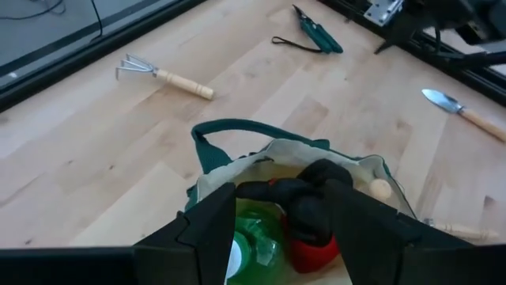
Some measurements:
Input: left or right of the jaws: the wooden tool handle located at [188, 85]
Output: left
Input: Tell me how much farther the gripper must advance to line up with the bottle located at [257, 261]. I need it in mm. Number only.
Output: 67
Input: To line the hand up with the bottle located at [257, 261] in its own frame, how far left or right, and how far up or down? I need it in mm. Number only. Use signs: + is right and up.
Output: -8, -106
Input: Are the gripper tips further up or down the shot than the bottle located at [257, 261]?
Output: up
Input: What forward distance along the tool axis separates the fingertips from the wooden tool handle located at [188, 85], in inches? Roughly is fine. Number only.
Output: 12
